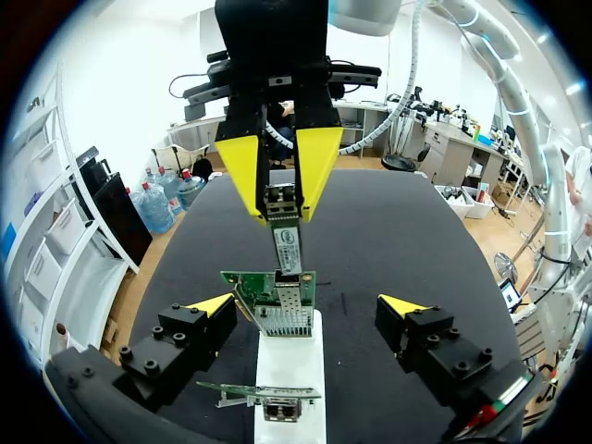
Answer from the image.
front-most of pixel x=186, y=129, pixel x=392, y=277: pixel x=392, y=277
